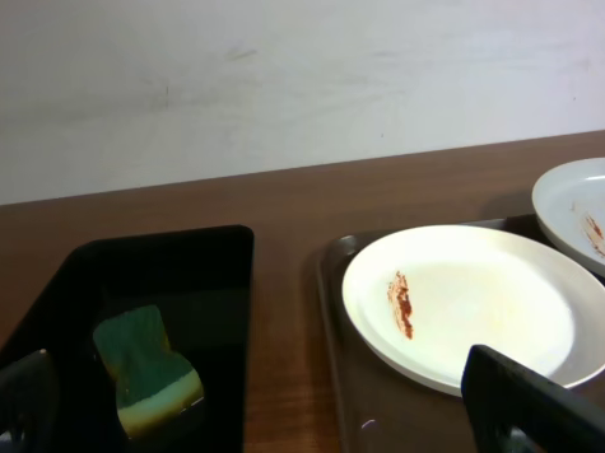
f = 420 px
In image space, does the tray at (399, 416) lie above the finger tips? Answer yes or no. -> No
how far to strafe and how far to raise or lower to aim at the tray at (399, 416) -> Right 0.086 m and down 0.151 m
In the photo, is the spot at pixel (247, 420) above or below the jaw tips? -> Below
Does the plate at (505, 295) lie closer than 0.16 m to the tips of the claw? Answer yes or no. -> No
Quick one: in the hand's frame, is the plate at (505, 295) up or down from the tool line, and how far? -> Down 0.126 m
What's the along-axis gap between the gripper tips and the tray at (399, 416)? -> 0.110 m
